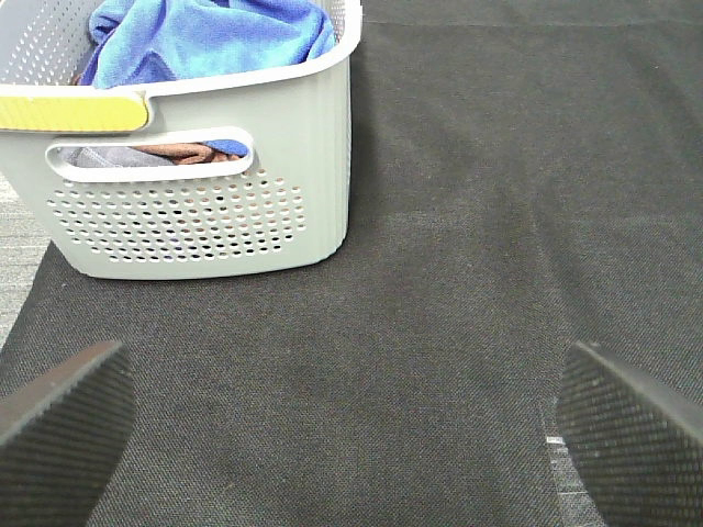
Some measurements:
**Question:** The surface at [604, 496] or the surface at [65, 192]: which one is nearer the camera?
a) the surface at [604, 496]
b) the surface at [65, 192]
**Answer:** a)

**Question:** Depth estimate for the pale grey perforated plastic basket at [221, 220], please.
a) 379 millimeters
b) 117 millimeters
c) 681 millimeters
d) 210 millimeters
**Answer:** a)

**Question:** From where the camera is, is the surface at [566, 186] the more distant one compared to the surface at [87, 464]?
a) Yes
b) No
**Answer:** a)

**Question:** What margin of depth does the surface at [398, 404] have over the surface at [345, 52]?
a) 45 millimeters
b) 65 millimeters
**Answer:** b)

